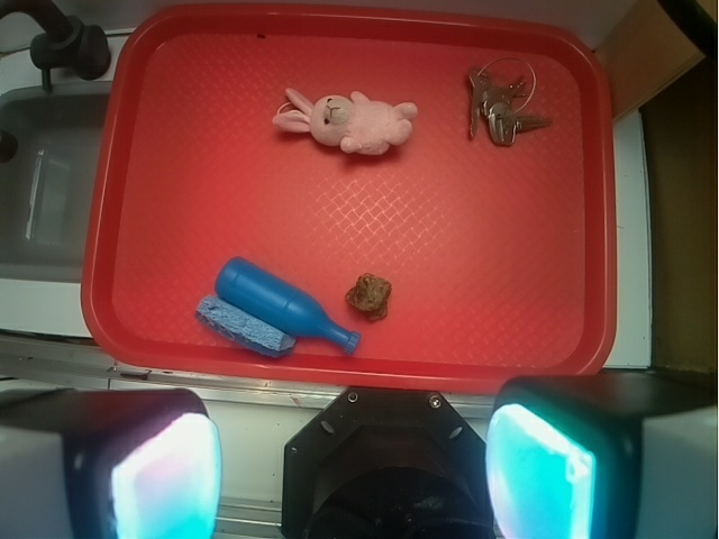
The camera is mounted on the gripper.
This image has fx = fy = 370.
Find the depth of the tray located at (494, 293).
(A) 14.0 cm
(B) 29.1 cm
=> B
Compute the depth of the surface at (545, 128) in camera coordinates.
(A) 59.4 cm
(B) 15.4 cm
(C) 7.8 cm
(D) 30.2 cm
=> D
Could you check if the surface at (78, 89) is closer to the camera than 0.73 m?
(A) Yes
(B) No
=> A
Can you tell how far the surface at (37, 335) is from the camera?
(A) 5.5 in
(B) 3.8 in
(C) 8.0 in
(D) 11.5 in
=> D
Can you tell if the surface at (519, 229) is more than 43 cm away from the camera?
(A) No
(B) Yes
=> A
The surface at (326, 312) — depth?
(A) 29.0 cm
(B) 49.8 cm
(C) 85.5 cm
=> A
